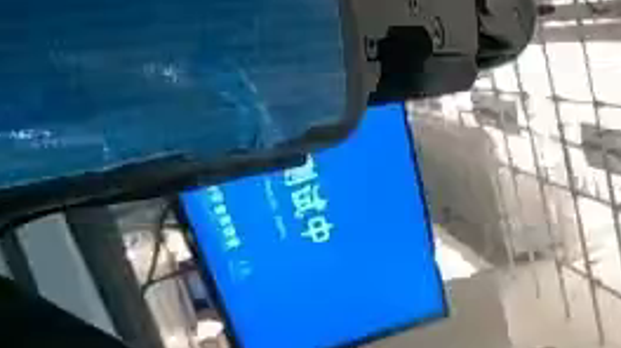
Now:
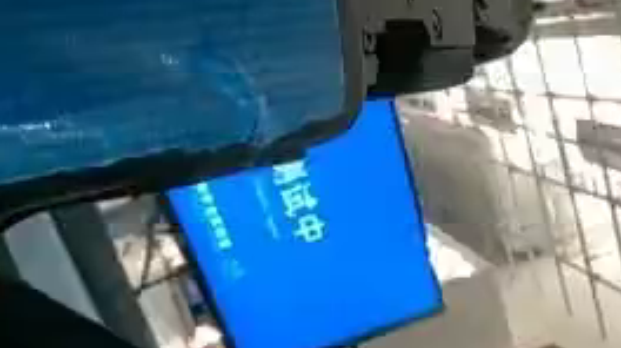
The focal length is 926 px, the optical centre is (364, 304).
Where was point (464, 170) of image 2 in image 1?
[467, 170]
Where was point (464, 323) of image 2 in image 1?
[463, 324]
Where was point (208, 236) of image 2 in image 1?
[216, 234]
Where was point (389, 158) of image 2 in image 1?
[399, 160]
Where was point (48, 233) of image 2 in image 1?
[61, 232]
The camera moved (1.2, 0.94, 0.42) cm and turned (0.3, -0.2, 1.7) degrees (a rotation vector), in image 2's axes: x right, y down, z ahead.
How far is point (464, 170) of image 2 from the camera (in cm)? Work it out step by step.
In image 1: (467, 170)
Lens distortion: small
Corrected for the turn = (467, 170) rotated by (-0.3, 0.2, -1.7) degrees = (466, 172)
Disparity in x = 466 − 464 = 2 px, too small to triangulate
Depth ≈ 513.0 cm
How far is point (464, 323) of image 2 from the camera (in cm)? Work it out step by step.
In image 1: (463, 324)
Lens distortion: small
Corrected for the turn = (463, 324) rotated by (-0.3, 0.2, -1.7) degrees = (467, 326)
Disparity in x = 467 − 464 = 3 px, too small to triangulate
Depth ≈ 470.2 cm
